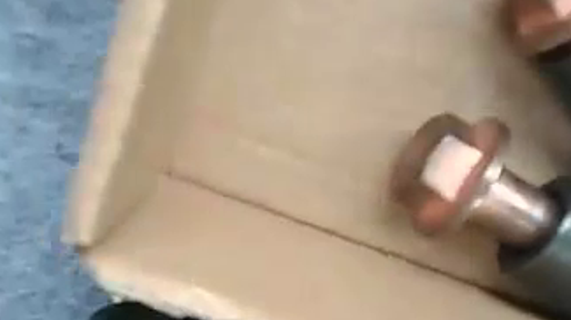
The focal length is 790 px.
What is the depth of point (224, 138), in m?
0.14
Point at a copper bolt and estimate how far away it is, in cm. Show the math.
Pixel: (450, 180)
Opposite edges: (472, 224), (485, 119)
Size in the image = √((485 − 472)² + (224 − 119)²) = 106 px
True size ≈ 1.6 cm
Distance = focal length × true size ÷ size in the image = 790 × 1.6 ÷ 106 = 11.9 cm
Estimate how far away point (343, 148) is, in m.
0.14
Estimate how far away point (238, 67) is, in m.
0.13
